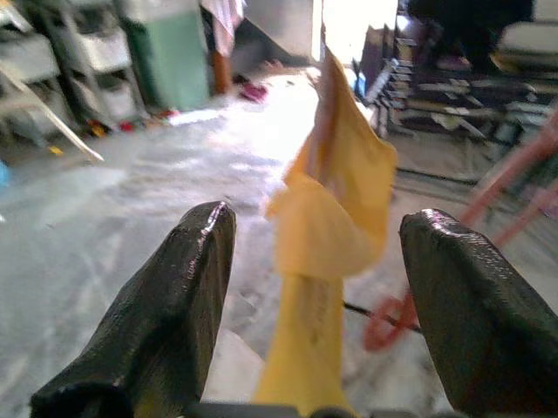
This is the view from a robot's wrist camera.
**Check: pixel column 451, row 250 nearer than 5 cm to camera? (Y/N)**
N

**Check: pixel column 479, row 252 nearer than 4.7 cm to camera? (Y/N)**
N

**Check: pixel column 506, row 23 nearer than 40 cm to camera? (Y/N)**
N

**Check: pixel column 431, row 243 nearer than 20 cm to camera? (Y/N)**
Y

